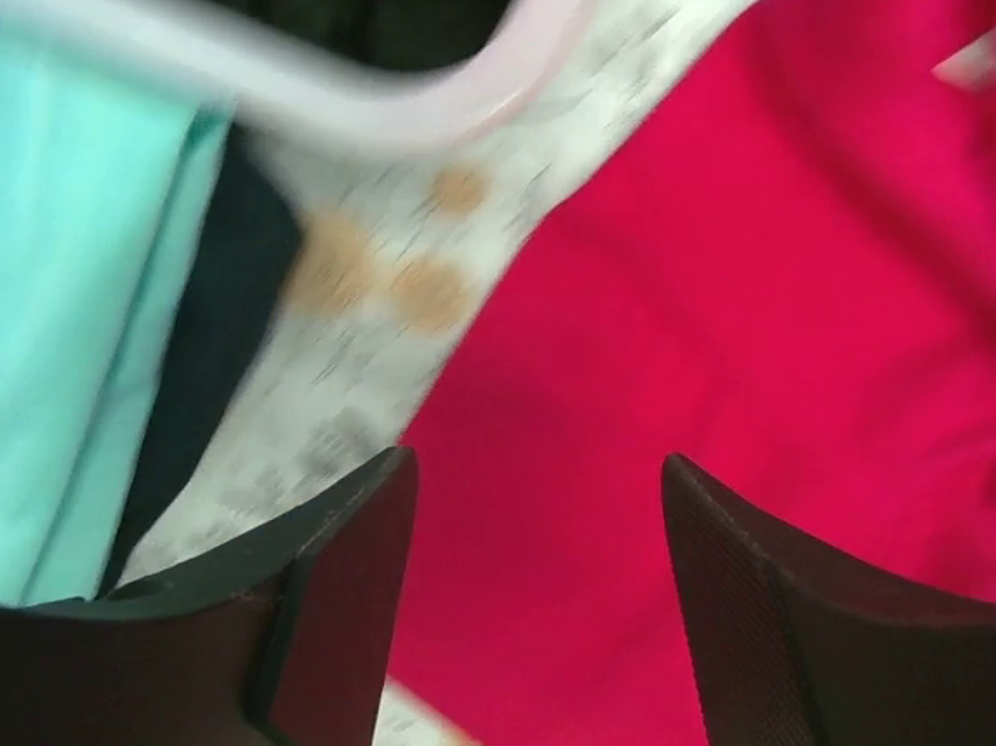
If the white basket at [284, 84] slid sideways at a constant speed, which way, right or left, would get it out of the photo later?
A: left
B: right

B

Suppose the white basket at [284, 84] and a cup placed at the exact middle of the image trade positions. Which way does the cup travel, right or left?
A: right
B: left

B

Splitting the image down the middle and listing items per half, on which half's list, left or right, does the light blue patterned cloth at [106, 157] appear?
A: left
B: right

A

